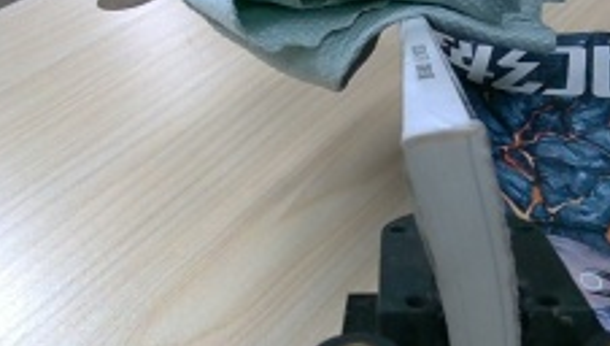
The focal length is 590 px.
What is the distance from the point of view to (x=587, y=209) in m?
0.191

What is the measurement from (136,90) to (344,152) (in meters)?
0.140

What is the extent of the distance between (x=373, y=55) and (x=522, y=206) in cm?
14.5

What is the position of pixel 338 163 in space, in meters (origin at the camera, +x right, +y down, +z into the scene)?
(0.016, -0.004, 0.256)

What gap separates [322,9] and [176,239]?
10.6cm

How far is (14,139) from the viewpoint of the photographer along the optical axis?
1.088 ft

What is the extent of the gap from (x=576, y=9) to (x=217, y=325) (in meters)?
0.256

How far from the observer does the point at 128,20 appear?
0.419 meters

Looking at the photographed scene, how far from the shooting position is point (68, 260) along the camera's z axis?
249 mm

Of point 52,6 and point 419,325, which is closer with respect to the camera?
point 419,325

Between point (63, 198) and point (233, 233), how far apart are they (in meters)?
0.090

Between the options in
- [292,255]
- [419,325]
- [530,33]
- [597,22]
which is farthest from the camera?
[597,22]

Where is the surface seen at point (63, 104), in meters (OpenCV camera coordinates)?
(-0.128, -0.036, 0.349)

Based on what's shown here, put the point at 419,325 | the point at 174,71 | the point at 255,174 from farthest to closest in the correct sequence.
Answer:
the point at 174,71 → the point at 255,174 → the point at 419,325

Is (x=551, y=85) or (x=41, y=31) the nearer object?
(x=551, y=85)

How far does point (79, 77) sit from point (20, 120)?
0.043 metres

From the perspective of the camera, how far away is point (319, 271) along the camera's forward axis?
21.1 cm

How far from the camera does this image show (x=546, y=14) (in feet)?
1.035

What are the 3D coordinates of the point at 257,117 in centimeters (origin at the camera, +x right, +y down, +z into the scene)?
(-2.1, -2.6, 29.7)

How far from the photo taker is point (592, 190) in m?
0.197

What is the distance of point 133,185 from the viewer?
27.7cm

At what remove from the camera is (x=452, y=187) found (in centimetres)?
6.2
